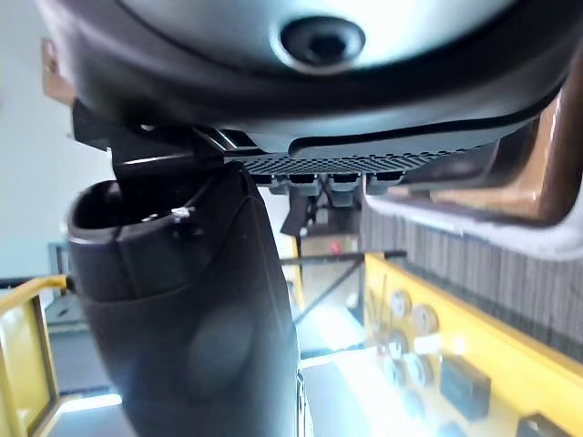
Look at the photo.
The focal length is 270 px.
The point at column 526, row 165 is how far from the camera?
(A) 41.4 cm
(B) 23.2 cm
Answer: (B) 23.2 cm
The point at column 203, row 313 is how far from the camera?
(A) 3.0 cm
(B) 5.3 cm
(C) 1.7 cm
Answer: (B) 5.3 cm
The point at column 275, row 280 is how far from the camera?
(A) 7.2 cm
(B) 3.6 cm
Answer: (A) 7.2 cm
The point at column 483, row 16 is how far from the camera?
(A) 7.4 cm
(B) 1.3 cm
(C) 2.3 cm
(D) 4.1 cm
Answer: (D) 4.1 cm
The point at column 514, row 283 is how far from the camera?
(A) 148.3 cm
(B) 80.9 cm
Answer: (B) 80.9 cm
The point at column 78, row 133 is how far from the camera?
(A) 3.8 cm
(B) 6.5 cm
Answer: (B) 6.5 cm
